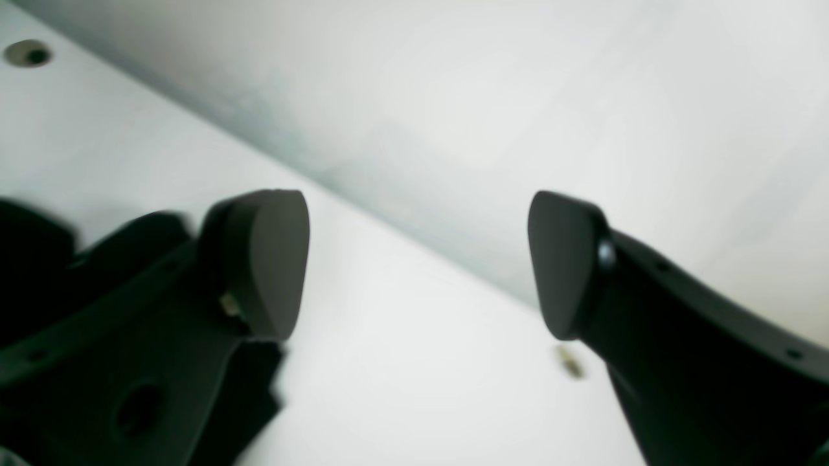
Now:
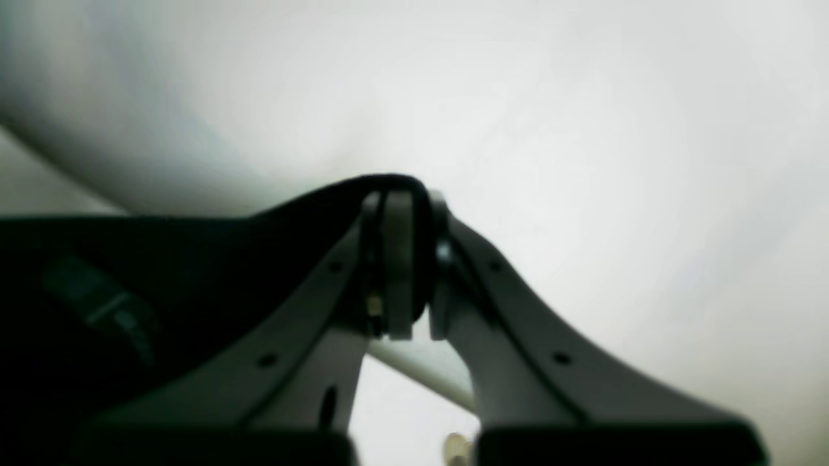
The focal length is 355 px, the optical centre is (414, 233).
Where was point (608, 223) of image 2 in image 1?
[707, 141]
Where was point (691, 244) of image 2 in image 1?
[781, 160]
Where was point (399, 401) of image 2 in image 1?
[500, 313]
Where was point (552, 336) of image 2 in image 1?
on the gripper
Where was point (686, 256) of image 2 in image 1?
[775, 172]
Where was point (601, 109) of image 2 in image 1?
[716, 30]
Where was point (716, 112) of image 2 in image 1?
[819, 32]
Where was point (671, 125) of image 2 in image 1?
[777, 45]
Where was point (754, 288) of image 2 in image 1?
out of view
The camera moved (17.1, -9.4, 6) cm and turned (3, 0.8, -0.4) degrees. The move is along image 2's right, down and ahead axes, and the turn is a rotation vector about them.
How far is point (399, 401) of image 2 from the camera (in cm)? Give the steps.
Same point in image 1: (500, 313)
Lens distortion: small
Corrected for the turn = (500, 313) rotated by (-3, -0.8, 0.4) degrees = (495, 333)
Disparity in x = 495 − 399 = 96 px
Pixels from centre = 495 − 414 = 81 px
Depth = (focal length × move right − pixels from centre × move ahead) ÷ disparity = (355 × 17.1 − 81 × 6) ÷ 96 = (6070.5 − 486) ÷ 96 = 5584.5 ÷ 96 = 58.2 cm
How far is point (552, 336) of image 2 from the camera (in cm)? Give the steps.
Same point in image 1: it moves with the camera, so can't triangulate
Depth by eye ≈ 6.3 cm
